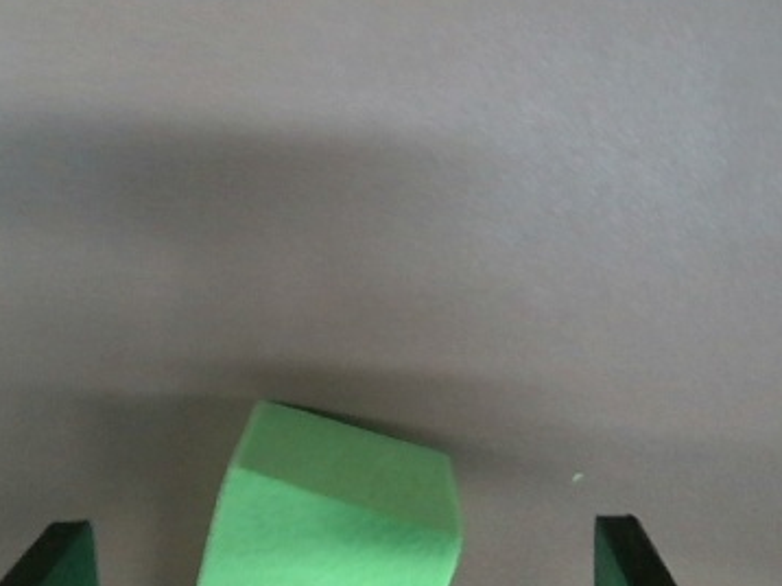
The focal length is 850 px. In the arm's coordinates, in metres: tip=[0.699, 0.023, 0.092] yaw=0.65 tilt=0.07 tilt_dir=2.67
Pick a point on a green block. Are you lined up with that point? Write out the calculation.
Green block: pixel (333, 554)
Where the gripper would land: (373, 400)
Offset right in the picture ≈ -0.006 m
Offset up in the picture ≈ -0.022 m
Picture right, in the arm's axes = (cos(yaw), sin(yaw)) = (cos(0.65), sin(0.65)) = (0.796, 0.605)
Picture up, in the arm's axes = (-sin(yaw), cos(yaw)) = (-0.605, 0.796)
Move = offset right × picture right + offset up × picture up = -0.006 × (0.796, 0.605) + (-0.022) × (-0.605, 0.796) = (0.009, -0.021) m
New position = tip + move = (0.699, 0.023) + (0.009, -0.021) = (0.708, 0.002) m
Distance to move = √(0.009² + (-0.021)²) = 0.023 m
Lined up (within 0.02 m)? 0.023 ≥ 0.02, so no
